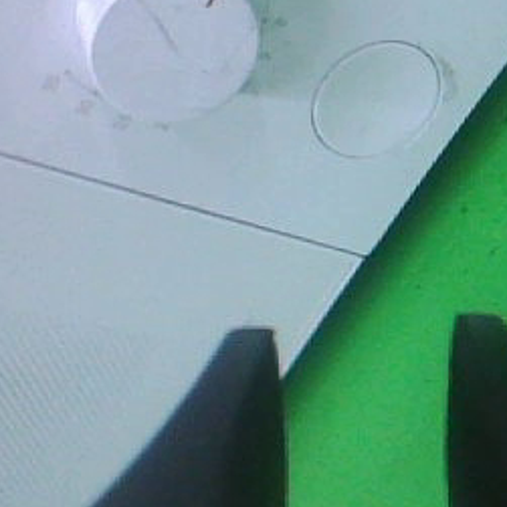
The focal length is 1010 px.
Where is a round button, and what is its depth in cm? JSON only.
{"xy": [376, 97], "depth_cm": 25.0}
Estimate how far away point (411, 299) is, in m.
0.288
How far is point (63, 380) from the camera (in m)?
0.269
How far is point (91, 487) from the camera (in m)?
0.079
